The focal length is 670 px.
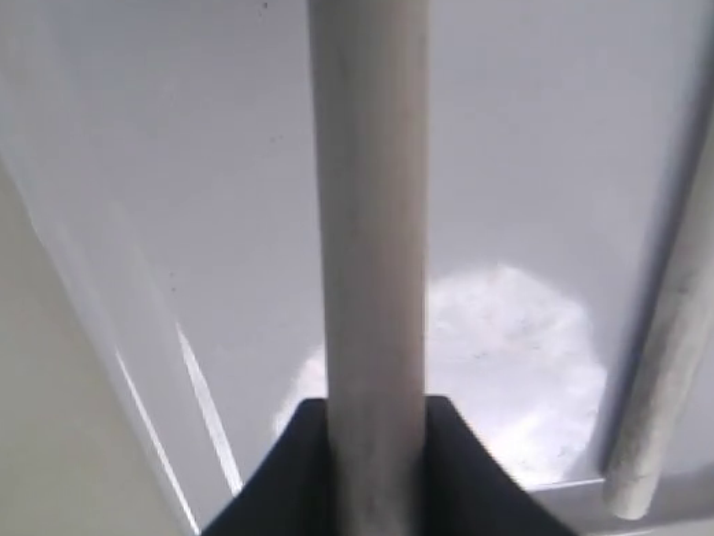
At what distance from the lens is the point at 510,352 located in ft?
0.620

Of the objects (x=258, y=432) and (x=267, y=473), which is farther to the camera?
(x=258, y=432)

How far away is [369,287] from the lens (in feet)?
0.269

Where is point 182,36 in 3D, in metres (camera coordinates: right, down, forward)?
(-0.034, -0.046, 0.134)

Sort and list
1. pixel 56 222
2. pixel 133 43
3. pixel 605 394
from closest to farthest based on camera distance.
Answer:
pixel 133 43 < pixel 56 222 < pixel 605 394

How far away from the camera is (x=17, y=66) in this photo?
13.4cm

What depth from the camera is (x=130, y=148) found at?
146mm

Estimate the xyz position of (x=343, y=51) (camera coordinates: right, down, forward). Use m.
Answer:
(-0.001, -0.024, 0.074)

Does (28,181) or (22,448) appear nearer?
(28,181)

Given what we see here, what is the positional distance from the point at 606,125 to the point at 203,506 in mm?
164

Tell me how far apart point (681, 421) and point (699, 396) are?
0.035 feet

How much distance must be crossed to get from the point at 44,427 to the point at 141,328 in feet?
0.155

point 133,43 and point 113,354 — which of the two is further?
point 113,354

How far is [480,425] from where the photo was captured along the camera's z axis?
0.673 ft

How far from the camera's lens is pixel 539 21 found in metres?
0.139

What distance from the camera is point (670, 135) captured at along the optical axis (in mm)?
156

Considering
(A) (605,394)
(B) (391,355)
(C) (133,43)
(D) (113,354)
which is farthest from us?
(A) (605,394)

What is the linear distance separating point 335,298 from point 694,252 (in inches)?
4.98

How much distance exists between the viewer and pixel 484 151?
15.3 cm

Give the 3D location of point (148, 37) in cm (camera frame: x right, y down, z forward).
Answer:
(-4.1, -4.5, 13.3)

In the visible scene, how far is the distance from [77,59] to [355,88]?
0.276 feet

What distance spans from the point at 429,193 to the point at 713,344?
0.100 meters

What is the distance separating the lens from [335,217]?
81mm
